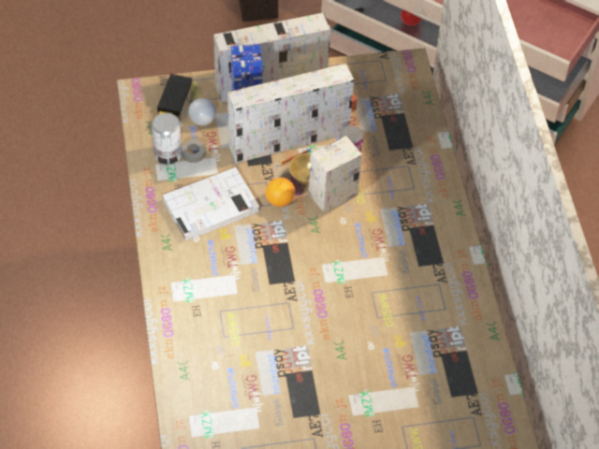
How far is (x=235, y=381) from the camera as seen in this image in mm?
3278

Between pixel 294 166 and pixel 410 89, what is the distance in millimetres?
395

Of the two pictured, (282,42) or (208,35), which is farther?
(208,35)

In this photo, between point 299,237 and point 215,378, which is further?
point 299,237

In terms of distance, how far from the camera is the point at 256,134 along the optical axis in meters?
3.573

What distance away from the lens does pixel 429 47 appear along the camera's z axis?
4.745m

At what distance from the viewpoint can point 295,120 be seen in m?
3.580

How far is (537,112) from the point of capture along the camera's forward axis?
3.069 meters

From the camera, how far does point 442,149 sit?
3.675m

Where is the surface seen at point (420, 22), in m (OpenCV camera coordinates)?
(0.396, -0.659, 4.912)

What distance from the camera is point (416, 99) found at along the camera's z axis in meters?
3.768

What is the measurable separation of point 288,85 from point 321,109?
0.374 feet

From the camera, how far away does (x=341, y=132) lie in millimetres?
3528

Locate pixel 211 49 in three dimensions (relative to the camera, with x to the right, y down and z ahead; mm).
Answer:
(-301, -596, 5108)

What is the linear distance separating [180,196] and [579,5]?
1655 mm

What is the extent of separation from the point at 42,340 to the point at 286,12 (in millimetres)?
1521

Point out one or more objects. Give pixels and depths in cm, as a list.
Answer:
- box (277,50): 365.3 cm

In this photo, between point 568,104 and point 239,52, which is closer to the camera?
point 239,52
